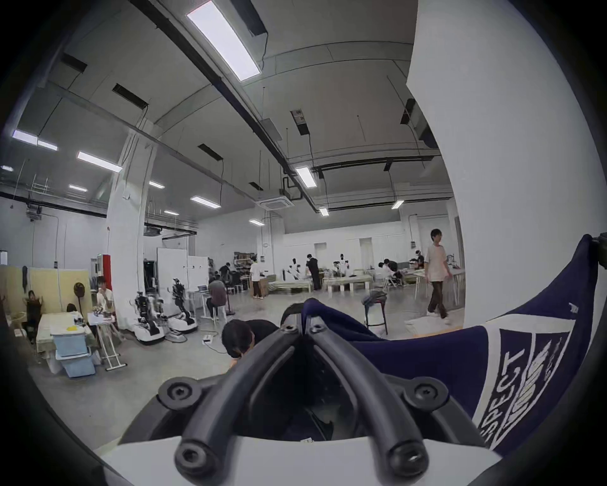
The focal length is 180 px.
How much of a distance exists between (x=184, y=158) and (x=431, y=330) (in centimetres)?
651.2

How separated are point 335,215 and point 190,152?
6.842 metres

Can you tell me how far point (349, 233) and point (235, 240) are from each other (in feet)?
19.823

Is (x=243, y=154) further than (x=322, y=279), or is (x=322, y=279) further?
(x=322, y=279)

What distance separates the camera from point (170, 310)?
3.112 m

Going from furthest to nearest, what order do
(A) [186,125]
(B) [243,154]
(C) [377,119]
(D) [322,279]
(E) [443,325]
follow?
1. (D) [322,279]
2. (B) [243,154]
3. (C) [377,119]
4. (A) [186,125]
5. (E) [443,325]

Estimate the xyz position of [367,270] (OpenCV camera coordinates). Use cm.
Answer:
(292.3, 122.6, 786.1)

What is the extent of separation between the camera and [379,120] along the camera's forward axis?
4.360 meters

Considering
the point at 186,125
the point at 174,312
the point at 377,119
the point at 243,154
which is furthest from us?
the point at 243,154

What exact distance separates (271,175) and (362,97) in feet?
16.322

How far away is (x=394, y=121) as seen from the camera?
4.328 meters

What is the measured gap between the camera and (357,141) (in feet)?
17.814

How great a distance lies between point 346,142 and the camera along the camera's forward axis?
5517 mm

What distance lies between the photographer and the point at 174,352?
208.8 centimetres

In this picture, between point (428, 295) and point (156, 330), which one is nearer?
point (156, 330)

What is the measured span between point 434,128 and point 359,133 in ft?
15.622

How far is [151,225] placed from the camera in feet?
22.922

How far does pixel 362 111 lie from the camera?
4041 millimetres

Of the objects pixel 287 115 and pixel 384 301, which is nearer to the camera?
pixel 384 301

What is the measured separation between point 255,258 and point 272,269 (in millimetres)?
1076

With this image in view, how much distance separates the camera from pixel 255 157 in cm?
597.5

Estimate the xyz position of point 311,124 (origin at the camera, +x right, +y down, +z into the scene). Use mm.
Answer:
(244, -3560, 4639)

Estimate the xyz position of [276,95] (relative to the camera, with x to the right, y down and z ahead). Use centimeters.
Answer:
(-66.1, -363.7, 340.5)
